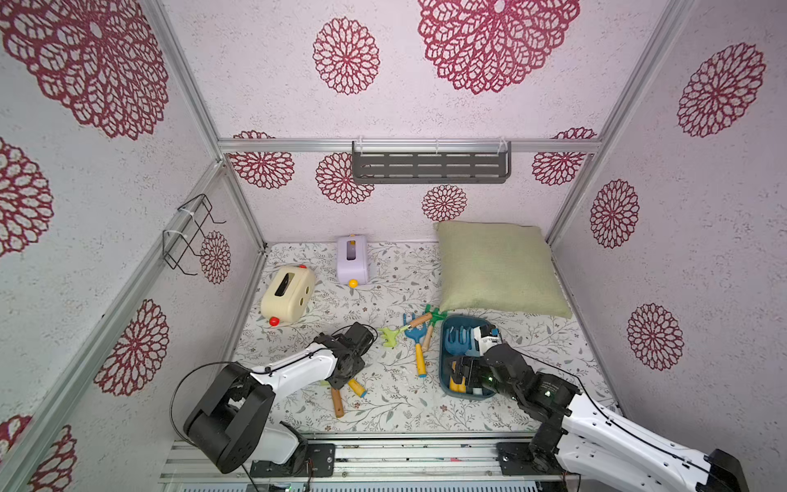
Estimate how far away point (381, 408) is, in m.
0.84
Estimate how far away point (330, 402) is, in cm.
84.1
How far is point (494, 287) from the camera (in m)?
0.95
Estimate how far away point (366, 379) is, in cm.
89.2
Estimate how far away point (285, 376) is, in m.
0.50
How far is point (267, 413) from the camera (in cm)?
45.3
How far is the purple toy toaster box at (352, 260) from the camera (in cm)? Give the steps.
Real size ≈ 11.0 cm
Edge pixels: (336, 260), (367, 260)
Size in pixels = 367 - 336 = 31 px
Focal length ≈ 310 px
Depth = focal length * real size / size in pixels = 310 * 11.0 / 31 = 110.0 cm
